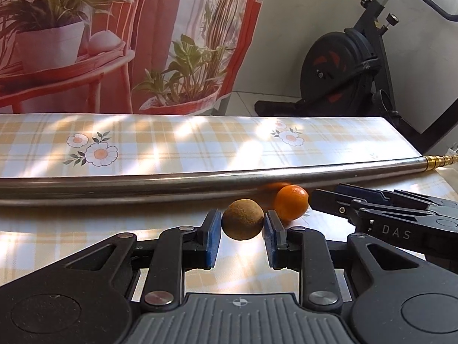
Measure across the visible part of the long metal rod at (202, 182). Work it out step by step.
Real size ≈ 2.5 cm
Endpoints: (202, 172), (203, 199)
Apparent size = √((203 − 202)² + (199 − 172)²) = 27 px
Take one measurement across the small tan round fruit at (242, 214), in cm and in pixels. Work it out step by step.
Real size ≈ 2.1 cm
Endpoints: (242, 199), (242, 240)
Apparent size = 240 − 199 = 41 px
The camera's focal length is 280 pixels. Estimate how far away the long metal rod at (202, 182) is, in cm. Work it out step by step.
Depth = focal length × real size ÷ apparent size = 280 × 2.5 ÷ 27 = 25.9 cm
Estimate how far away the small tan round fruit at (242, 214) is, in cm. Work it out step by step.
Depth = focal length × real size ÷ apparent size = 280 × 2.1 ÷ 41 = 14.3 cm
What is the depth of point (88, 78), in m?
0.494
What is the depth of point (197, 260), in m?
0.098
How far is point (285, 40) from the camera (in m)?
1.335
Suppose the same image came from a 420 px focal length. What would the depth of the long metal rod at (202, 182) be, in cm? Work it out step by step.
Depth = focal length × real size ÷ apparent size = 420 × 2.5 ÷ 27 = 38.9 cm
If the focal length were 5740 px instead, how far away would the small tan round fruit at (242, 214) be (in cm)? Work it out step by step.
Depth = focal length × real size ÷ apparent size = 5740 × 2.1 ÷ 41 = 294.0 cm
